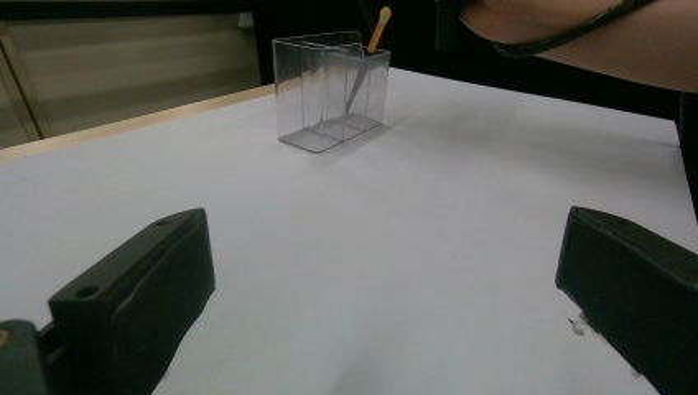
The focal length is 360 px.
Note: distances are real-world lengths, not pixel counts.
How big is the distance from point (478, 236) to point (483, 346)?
96 millimetres

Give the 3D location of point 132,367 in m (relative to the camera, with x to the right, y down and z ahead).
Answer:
(-0.038, 0.030, 0.062)

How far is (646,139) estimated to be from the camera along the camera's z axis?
1.472 feet

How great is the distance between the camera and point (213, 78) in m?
1.610

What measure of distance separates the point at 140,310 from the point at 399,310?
0.153 meters

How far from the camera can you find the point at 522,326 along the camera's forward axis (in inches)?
7.54

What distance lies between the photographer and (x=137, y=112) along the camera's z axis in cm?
141.9

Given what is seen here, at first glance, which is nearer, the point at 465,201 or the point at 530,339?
the point at 530,339

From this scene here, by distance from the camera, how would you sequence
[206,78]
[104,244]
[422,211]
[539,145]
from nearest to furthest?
[104,244], [422,211], [539,145], [206,78]

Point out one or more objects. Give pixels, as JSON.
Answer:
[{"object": "wooden-tipped stick", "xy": [377, 28]}]

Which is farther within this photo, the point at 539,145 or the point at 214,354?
the point at 539,145

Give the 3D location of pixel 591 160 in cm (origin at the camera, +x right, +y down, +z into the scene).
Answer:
(26.4, -4.1, 38.6)

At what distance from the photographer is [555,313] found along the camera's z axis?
20.0cm

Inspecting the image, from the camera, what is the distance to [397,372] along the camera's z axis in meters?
0.165

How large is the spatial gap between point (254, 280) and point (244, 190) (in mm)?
108

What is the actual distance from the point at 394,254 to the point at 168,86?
154.2cm

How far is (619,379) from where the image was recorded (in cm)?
16.8

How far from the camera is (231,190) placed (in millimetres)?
295
